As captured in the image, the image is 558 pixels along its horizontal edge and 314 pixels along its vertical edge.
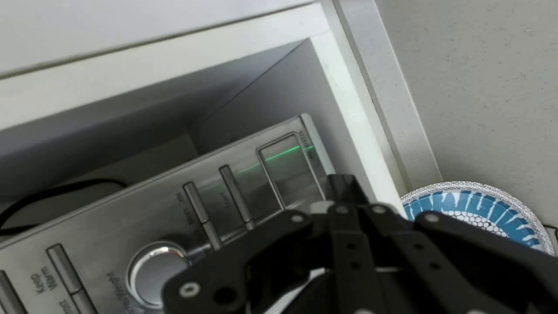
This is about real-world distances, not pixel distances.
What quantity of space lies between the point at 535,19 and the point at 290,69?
0.525 metres

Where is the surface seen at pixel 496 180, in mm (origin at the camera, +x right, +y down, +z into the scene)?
(455, 48, 678)

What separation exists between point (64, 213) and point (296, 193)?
1.259 ft

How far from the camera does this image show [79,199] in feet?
1.434

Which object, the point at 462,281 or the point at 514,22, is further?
the point at 514,22

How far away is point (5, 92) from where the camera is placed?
11.4 centimetres

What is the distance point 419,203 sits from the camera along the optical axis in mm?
618

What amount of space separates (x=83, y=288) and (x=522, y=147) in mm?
725

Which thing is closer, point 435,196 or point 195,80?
point 195,80

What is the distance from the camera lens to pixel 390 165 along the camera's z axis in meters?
0.727

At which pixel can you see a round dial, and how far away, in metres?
(158, 272), 0.146 metres

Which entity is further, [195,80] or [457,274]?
[195,80]

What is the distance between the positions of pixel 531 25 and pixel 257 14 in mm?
566

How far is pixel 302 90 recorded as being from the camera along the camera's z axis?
223 mm

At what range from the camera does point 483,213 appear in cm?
63.5

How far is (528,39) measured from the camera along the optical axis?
53.5 cm

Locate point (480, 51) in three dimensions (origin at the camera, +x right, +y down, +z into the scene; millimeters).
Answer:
(375, -201, 603)

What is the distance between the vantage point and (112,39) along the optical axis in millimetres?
132
